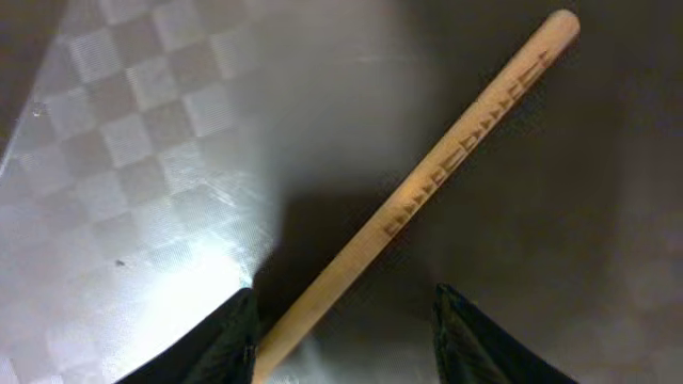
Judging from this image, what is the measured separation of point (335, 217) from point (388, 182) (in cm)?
1.8

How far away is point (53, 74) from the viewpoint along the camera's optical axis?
9.7 cm

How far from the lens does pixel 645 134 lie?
0.096 metres

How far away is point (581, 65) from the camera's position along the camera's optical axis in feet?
0.314

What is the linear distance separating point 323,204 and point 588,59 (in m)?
0.084

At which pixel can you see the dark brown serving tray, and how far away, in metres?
(598,266), 0.098 metres

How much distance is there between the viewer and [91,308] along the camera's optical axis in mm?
100

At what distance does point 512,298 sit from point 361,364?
4.8 cm

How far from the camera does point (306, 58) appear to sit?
96mm

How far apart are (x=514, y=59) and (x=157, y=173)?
104mm

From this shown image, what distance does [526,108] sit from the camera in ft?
0.316

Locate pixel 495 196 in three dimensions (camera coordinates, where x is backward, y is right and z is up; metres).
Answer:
(-0.097, 0.044, -0.002)

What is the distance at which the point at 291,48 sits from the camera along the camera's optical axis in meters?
0.096

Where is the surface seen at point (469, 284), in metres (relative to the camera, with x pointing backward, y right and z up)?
(-0.099, 0.037, -0.027)

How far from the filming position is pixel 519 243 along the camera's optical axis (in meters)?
0.098

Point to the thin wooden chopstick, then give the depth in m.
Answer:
(448, 170), 0.093 m
